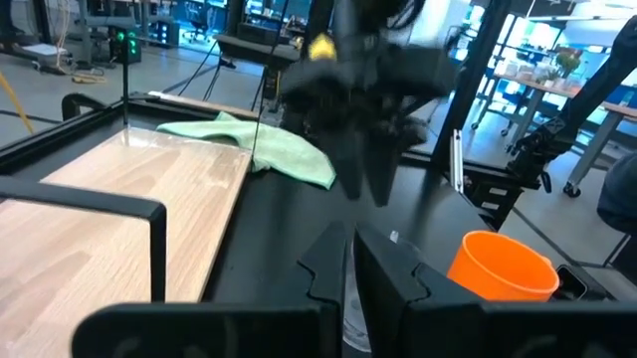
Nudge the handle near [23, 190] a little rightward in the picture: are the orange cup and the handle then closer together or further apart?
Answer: closer together
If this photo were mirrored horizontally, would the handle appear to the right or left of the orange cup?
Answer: right
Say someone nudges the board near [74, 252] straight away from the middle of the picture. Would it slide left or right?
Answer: left
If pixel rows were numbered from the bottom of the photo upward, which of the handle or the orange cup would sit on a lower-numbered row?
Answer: the orange cup
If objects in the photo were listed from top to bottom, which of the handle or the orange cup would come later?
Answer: the orange cup
